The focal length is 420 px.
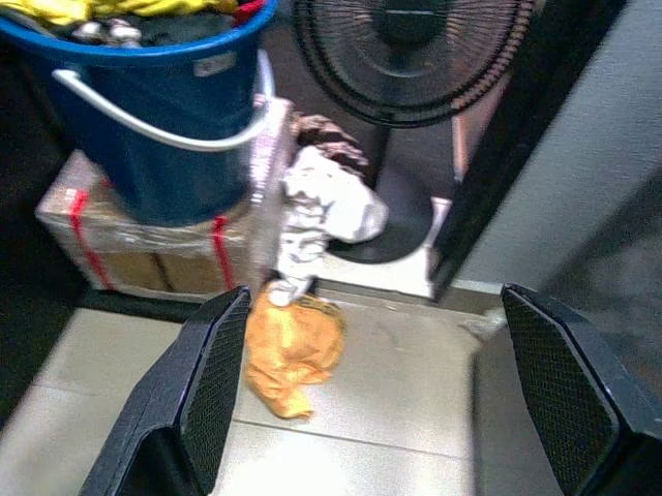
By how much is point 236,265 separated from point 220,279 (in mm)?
58

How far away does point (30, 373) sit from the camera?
718 mm

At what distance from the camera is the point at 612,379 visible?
0.072 m

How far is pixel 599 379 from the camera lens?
0.072 metres

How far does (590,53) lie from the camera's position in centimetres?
46.9

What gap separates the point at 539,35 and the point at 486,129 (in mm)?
165

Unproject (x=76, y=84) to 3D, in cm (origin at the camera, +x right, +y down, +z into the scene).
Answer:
(-24.6, -15.6, 40.3)

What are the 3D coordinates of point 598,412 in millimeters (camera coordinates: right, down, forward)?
(45, 28, 70)

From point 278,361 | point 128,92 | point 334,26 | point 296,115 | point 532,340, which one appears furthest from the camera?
point 296,115

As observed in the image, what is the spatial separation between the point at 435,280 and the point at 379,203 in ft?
0.663

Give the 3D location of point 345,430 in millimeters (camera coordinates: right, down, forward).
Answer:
(29, 332, 747)

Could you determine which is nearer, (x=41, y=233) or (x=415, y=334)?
(x=41, y=233)

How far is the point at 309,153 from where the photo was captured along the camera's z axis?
0.890 metres

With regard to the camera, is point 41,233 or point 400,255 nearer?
point 41,233

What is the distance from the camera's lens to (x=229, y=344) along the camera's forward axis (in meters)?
0.092

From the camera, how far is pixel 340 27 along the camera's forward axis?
0.621m

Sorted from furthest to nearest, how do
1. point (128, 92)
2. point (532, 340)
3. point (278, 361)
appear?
point (278, 361)
point (128, 92)
point (532, 340)

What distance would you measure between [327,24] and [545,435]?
0.650 metres

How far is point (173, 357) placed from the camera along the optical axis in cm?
8.0

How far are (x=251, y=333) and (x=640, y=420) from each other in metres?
0.765

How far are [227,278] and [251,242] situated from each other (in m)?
0.095

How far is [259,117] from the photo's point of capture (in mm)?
564

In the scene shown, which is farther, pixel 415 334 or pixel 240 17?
pixel 415 334
